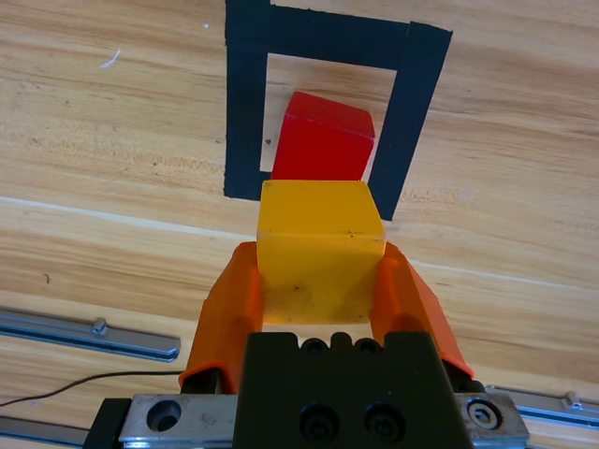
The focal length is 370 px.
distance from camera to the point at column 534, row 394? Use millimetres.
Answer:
302 mm.
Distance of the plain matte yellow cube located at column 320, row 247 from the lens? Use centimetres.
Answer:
11.7 cm.
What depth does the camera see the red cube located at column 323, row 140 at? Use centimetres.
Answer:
15.5 cm.
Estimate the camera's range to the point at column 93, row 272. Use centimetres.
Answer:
27.0 cm.
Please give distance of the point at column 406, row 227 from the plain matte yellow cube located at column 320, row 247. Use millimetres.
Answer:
121 mm.
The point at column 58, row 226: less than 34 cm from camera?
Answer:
Yes.
